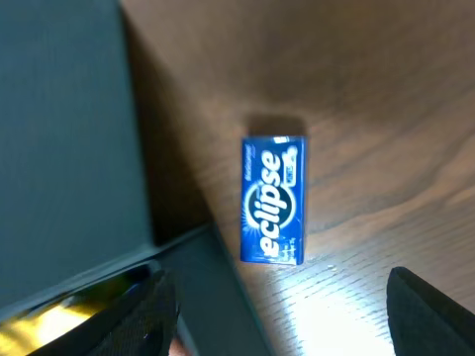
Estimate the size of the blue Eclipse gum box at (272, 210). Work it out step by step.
True span ≈ 7.6 cm
Endpoints: (272, 262), (274, 136)
Span in the image = √((274 − 272)² + (262 − 136)²) = 126 px
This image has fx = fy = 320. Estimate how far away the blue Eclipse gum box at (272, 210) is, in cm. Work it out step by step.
Depth = focal length × true span ÷ span in the image = 320 × 7.6 ÷ 126 = 19.3 cm
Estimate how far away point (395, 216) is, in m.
0.206
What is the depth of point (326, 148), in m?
0.209
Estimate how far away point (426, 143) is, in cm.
20.1
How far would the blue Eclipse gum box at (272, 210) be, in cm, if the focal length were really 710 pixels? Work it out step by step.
Depth = focal length × true span ÷ span in the image = 710 × 7.6 ÷ 126 = 42.8 cm
